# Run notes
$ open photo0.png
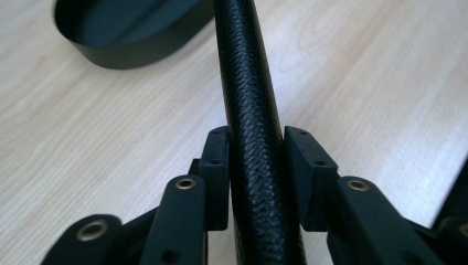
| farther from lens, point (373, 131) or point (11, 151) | point (11, 151) |
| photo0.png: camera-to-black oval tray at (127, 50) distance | 208mm |
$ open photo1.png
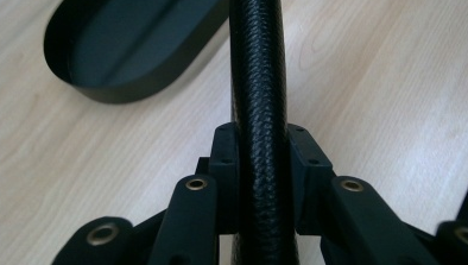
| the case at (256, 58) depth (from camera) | 98mm |
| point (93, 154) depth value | 228mm |
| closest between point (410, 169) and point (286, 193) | point (286, 193) |
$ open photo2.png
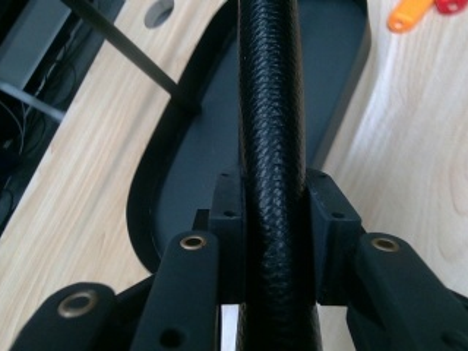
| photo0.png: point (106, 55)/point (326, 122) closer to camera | point (326, 122) |
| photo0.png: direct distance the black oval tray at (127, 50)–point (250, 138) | 169mm |
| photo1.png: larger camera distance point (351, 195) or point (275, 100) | point (275, 100) |
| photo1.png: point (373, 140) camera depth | 191mm |
